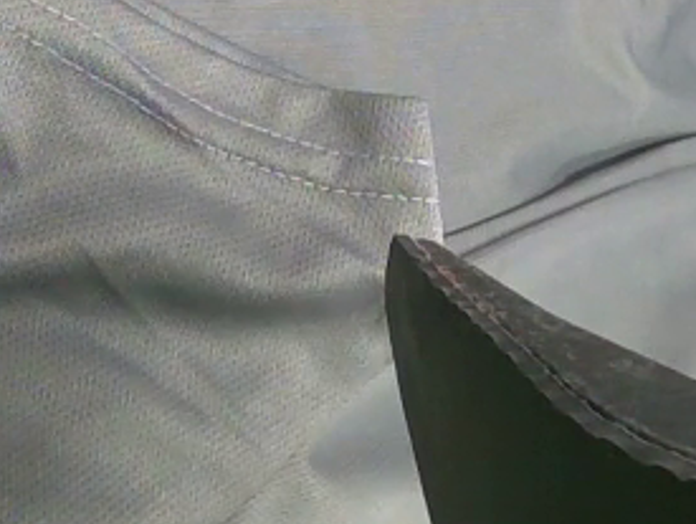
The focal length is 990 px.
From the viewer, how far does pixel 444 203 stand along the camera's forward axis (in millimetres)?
243

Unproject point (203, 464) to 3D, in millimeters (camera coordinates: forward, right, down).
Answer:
(195, -28, 39)

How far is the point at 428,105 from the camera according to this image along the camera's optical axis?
0.235 meters

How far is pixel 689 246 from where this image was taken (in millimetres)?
337

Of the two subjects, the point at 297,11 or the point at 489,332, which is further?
the point at 297,11

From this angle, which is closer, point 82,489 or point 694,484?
point 694,484

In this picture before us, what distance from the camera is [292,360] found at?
20.7cm

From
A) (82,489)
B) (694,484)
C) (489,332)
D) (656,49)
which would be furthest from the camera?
(656,49)

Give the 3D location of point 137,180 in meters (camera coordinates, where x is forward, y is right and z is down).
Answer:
(0.171, -0.037, -0.014)

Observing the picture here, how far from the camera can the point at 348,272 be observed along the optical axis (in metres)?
0.211

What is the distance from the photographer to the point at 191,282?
18.7cm

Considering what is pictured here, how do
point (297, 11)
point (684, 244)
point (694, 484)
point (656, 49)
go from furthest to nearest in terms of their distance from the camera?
point (684, 244), point (656, 49), point (297, 11), point (694, 484)

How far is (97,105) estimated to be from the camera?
0.533 ft

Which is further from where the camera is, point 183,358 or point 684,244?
point 684,244

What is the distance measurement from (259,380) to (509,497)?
0.329ft

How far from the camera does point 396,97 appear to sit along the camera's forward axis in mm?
215

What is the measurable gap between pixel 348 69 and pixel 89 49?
6.9 centimetres

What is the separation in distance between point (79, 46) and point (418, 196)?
0.288ft

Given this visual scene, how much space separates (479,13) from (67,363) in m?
0.134

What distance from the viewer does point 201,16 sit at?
183 mm

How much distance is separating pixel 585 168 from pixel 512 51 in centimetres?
4.7

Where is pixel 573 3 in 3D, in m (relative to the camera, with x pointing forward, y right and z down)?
(0.274, 0.060, -0.070)

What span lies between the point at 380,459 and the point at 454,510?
0.348ft
